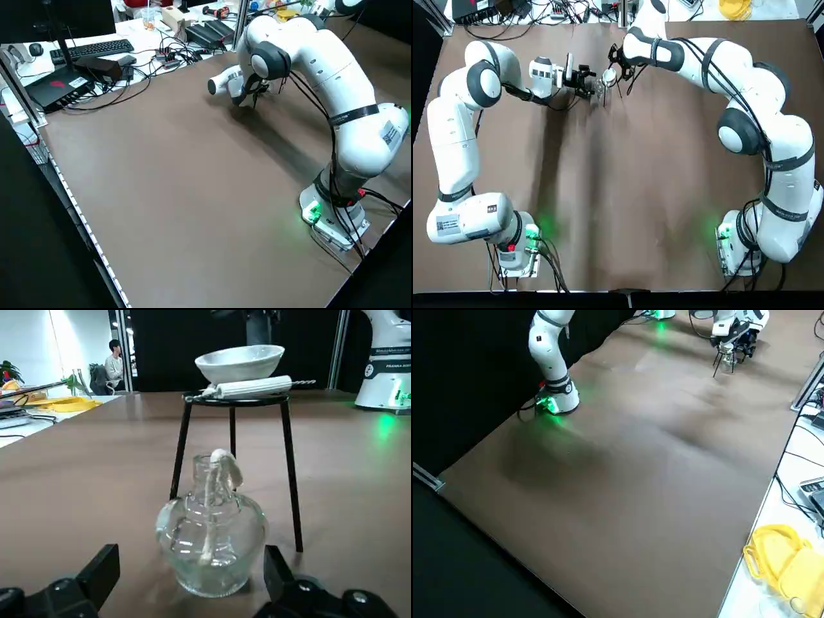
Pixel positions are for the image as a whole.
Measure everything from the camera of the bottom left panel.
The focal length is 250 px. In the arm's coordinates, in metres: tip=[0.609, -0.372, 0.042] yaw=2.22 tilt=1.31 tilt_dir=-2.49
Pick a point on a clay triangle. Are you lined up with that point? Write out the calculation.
Clay triangle: pixel (254, 387)
Going straight down, the gripper lands at: (193, 548)
Error right in the picture ~ 0.043 m
Error up in the picture ~ 0.054 m
Picture right, in the arm's axes = (cos(yaw), sin(yaw)) = (cos(2.22), sin(2.22)) = (-0.605, 0.797)
Picture up, in the arm's axes = (-sin(yaw), cos(yaw)) = (-0.797, -0.605)
Move = error right * picture right + error up * picture up = 0.043 * (-0.605, 0.797) + 0.054 * (-0.797, -0.605) = (-0.069, 0.002) m
Goal = tip + move = (0.609, -0.372) + (-0.069, 0.002) = (0.540, -0.370) m
Distance to move = sqrt((-0.069)**2 + 0.002**2) = 0.069 m
Lined up (within 0.02 m)? 0.069 >= 0.02, so no
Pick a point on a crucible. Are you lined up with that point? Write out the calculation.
Crucible: pixel (239, 367)
Going straight down, the gripper lands at: (193, 548)
Error right in the picture ~ 0.034 m
Error up in the picture ~ 0.055 m
Picture right, in the arm's axes = (cos(yaw), sin(yaw)) = (cos(2.22), sin(2.22)) = (-0.605, 0.797)
Picture up, in the arm's axes = (-sin(yaw), cos(yaw)) = (-0.797, -0.605)
Move = error right * picture right + error up * picture up = 0.034 * (-0.605, 0.797) + 0.055 * (-0.797, -0.605) = (-0.064, -0.006) m
Goal = tip + move = (0.609, -0.372) + (-0.064, -0.006) = (0.545, -0.378) m
Distance to move = sqrt((-0.064)**2 + (-0.006)**2) = 0.064 m
Lined up (within 0.02 m)? 0.064 >= 0.02, so no
